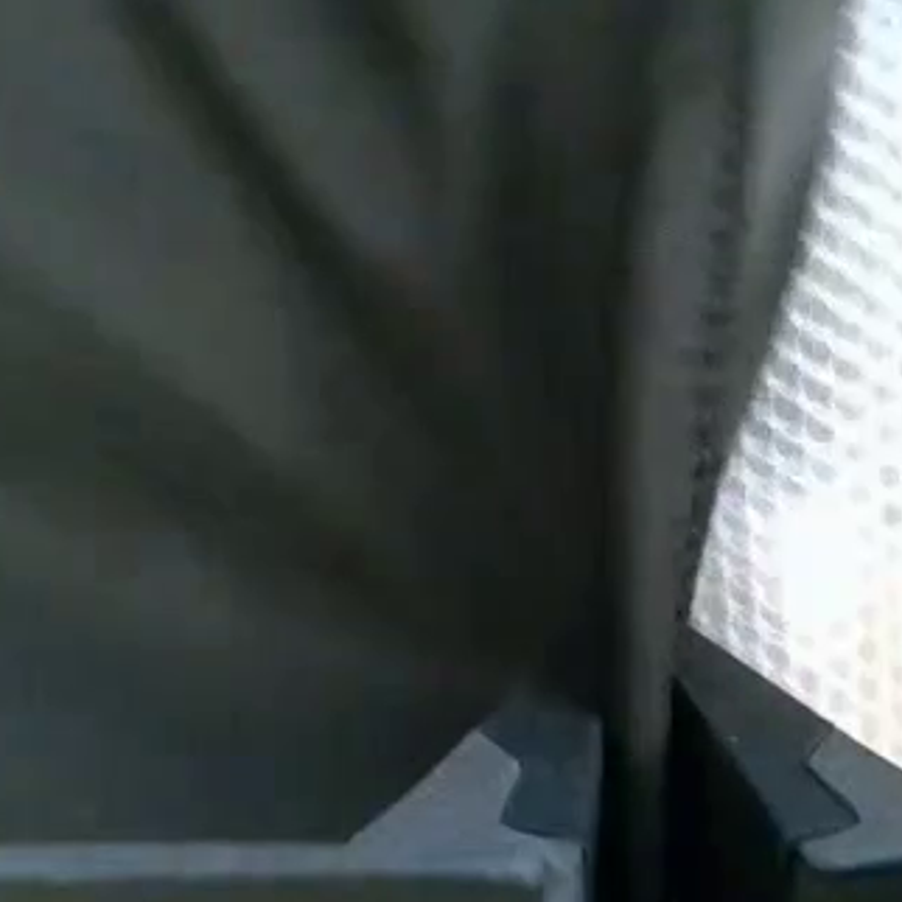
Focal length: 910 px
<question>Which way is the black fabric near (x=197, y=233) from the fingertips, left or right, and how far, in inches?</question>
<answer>Left: 2.9 in</answer>
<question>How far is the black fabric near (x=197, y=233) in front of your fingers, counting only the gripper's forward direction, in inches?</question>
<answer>2.9 in</answer>
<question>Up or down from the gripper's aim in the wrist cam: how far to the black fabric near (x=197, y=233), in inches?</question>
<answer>Up: 1.7 in</answer>
